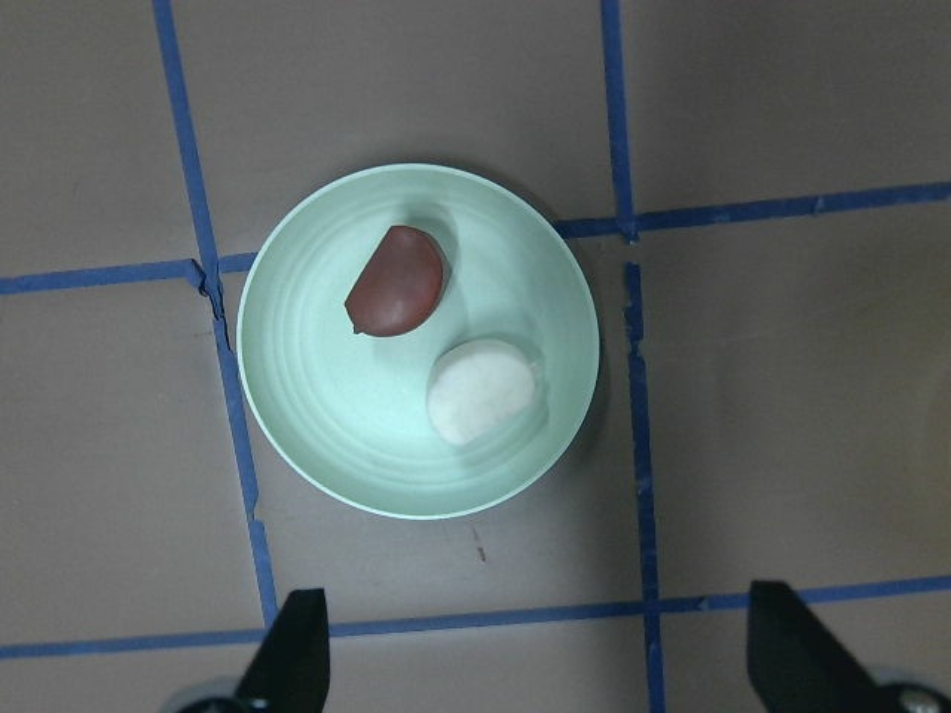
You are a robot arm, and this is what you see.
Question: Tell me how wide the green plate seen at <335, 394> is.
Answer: 20.0 centimeters

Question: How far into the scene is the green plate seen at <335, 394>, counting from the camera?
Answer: 40.7 centimeters

